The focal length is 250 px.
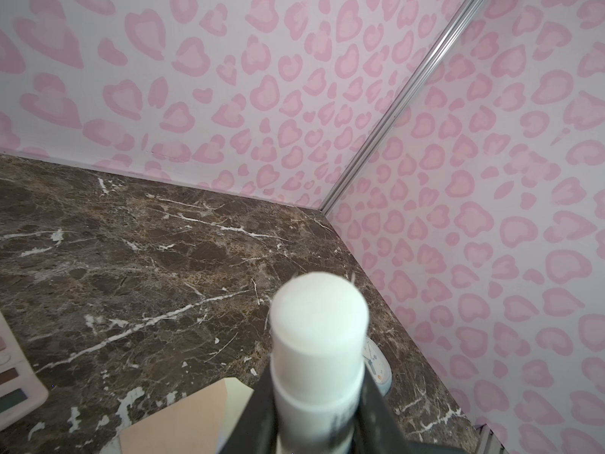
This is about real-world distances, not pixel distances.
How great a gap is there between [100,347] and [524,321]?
0.791 metres

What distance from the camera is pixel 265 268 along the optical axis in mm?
540

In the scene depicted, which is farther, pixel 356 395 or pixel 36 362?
pixel 36 362

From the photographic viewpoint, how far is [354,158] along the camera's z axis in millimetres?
869

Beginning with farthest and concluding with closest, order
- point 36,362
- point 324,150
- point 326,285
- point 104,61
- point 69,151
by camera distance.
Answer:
point 324,150, point 69,151, point 104,61, point 36,362, point 326,285

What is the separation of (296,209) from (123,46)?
52.4 cm

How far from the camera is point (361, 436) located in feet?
0.237

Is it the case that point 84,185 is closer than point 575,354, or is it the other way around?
point 84,185

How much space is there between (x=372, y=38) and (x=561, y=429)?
0.912 m

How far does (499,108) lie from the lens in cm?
61.7

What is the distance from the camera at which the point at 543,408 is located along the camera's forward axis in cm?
52.9

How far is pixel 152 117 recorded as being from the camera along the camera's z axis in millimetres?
498

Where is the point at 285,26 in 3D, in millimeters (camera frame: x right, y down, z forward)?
(-33, -373, 507)

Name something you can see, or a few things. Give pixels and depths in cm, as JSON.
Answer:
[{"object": "white glue stick", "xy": [318, 334], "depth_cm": 5.5}, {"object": "peach envelope", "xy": [177, 420], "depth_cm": 28.6}]

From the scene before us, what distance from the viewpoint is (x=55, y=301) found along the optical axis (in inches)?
12.03

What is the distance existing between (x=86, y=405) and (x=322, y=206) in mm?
788

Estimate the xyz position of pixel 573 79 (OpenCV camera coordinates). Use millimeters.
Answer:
(595, -303, 529)

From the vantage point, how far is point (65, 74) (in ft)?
1.326
